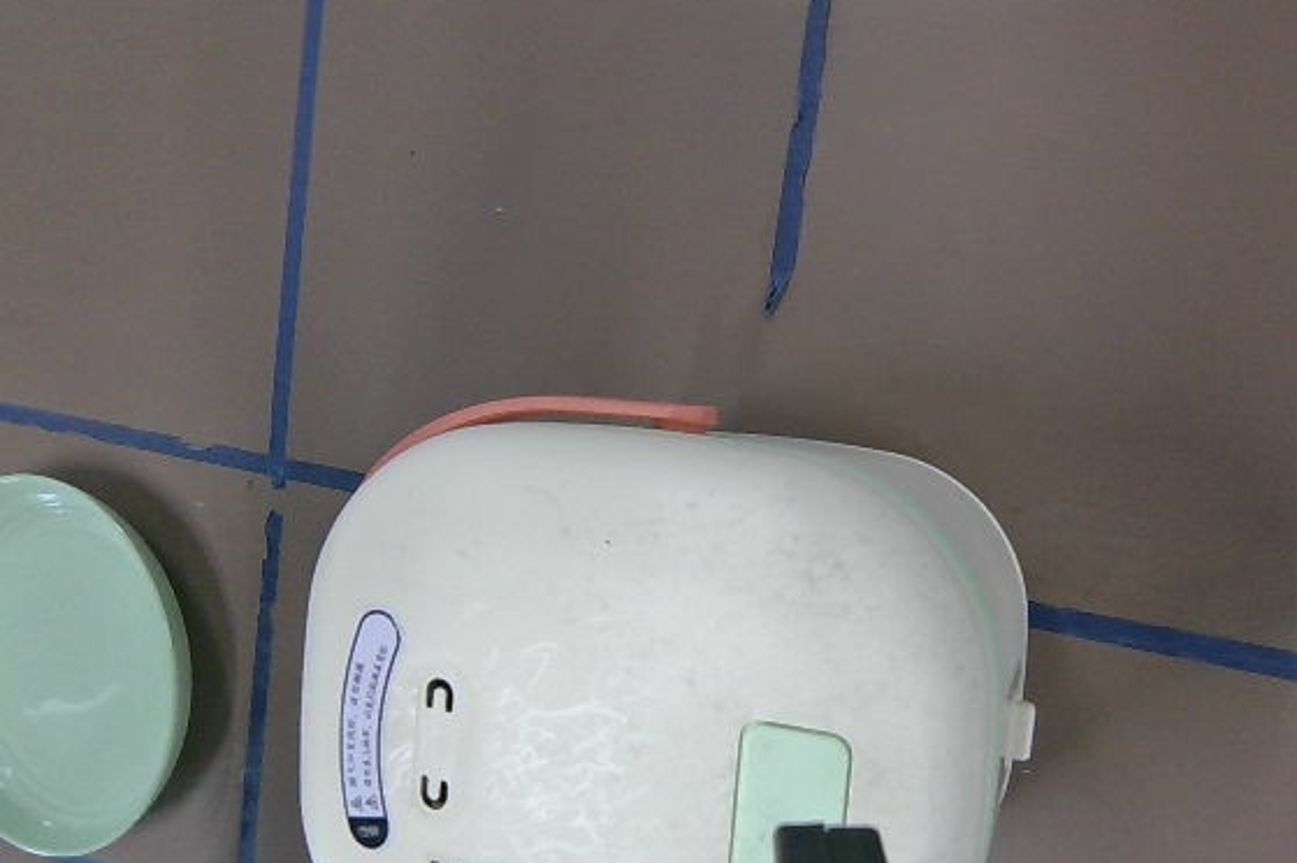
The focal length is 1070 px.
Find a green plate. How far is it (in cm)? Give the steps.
Position in the image: (96, 660)
Opposite edges: (95, 502), (95, 850)
Size in pixels = 850 - 502 = 348 px
Real size ≈ 18.3 cm
Distance = focal length × real size / size in pixels = 1070 × 18.3 / 348 = 56.3 cm
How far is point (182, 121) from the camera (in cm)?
52.5
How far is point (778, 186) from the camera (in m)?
0.42
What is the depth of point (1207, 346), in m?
0.38
